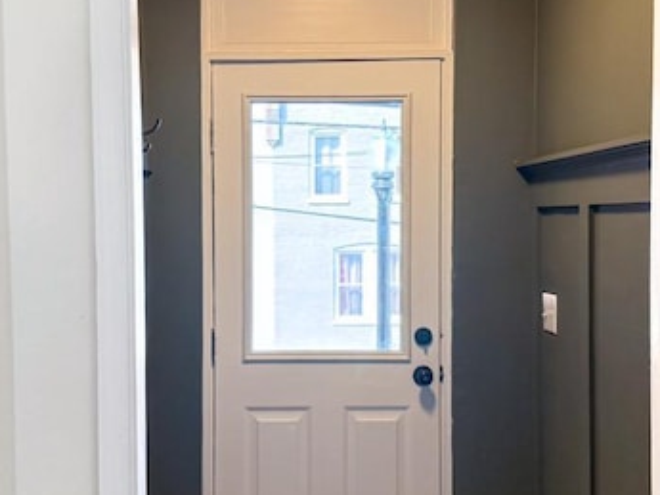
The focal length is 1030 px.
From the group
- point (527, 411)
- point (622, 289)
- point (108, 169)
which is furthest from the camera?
point (527, 411)

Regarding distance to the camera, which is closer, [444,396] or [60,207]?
[60,207]

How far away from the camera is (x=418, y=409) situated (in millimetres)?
3717

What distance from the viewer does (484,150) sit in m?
3.64

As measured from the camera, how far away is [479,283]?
3656mm

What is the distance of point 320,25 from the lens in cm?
371

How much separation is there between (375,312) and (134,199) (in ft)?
6.81

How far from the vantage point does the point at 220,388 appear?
3.77 m

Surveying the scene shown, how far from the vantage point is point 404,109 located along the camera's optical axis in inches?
145

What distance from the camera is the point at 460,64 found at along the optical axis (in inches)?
144

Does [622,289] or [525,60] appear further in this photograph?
[525,60]

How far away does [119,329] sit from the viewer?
1733 millimetres

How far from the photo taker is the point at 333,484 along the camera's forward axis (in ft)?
12.3

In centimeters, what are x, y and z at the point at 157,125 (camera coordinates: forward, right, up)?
(360, -58, 42)

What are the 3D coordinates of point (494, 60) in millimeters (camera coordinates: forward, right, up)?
(3643, 586, 667)

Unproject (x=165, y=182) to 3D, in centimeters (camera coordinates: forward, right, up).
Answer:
(376, -58, 23)

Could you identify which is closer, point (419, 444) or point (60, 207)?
point (60, 207)

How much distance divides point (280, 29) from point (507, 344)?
1.39m

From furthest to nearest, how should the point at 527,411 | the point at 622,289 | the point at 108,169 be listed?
the point at 527,411 → the point at 622,289 → the point at 108,169

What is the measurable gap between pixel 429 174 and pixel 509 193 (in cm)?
30

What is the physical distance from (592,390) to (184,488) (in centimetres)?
160

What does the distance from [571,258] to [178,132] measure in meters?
1.49

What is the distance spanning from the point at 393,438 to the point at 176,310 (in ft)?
2.97
